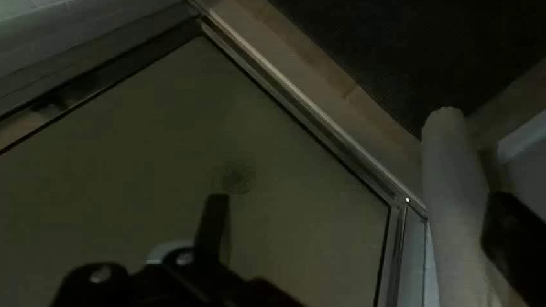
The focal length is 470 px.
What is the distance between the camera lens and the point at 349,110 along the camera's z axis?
119.3 cm

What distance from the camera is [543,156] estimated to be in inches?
39.30

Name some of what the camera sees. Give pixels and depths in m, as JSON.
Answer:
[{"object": "curtain", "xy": [453, 235], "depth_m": 0.651}]

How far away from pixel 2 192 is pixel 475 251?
58.5 cm

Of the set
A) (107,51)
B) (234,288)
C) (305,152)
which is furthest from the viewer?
(305,152)

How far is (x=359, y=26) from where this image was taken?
112.1cm

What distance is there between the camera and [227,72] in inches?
40.95

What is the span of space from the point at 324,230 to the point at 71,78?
51.1 centimetres

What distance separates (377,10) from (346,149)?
1.079ft

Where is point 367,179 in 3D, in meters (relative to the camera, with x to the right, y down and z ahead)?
(0.221, 0.060, 1.109)

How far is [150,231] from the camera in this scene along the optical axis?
2.132ft

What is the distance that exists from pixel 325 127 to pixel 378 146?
0.160 meters

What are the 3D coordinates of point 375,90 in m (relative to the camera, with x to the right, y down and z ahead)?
(0.256, -0.157, 1.184)

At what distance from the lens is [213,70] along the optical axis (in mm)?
1014

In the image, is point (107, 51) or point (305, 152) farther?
point (305, 152)

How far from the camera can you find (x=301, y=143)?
103.7 centimetres

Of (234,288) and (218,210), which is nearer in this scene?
(234,288)

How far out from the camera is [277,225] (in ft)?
2.682
